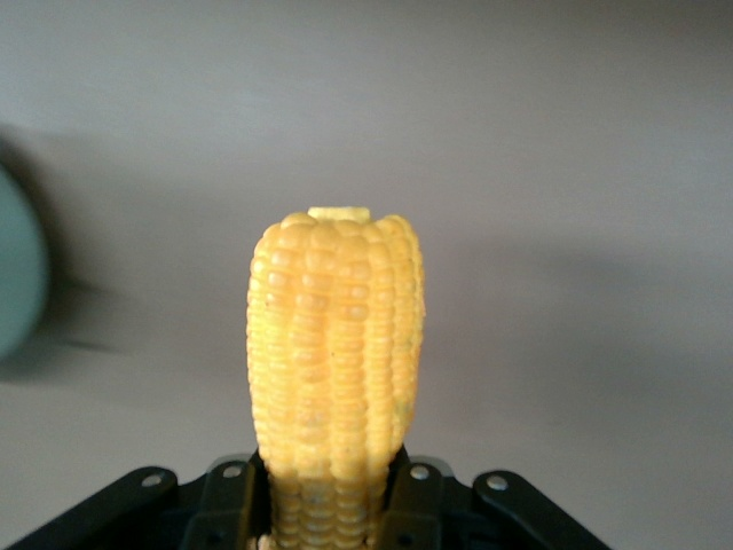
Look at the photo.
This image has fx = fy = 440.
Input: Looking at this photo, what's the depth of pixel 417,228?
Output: 38.7 centimeters or so.
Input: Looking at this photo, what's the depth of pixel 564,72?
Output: 34.3 centimeters or so.
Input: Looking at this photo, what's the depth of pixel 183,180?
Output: 40.8 centimeters or so.
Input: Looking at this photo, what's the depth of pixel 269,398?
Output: 11.3 centimeters or so.
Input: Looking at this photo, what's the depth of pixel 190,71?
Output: 38.4 centimeters or so.
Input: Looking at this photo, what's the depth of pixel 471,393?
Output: 41.5 centimeters or so.
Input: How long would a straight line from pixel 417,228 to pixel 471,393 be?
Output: Roughly 16.3 centimeters in a straight line.
